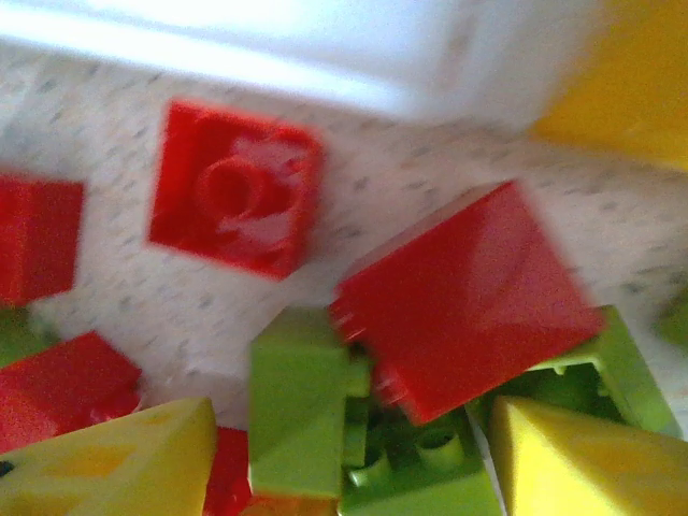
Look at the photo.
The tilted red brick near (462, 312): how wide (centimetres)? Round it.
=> 4 centimetres.
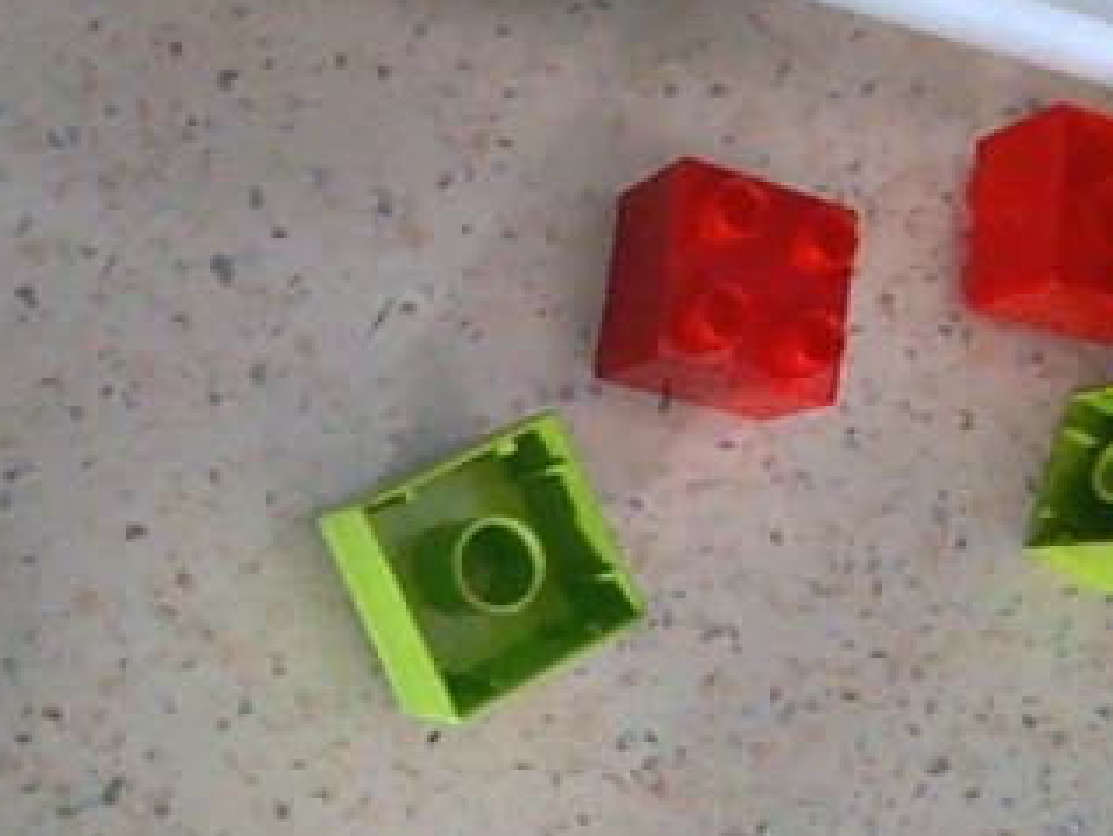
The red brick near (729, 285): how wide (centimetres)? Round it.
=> 4 centimetres.
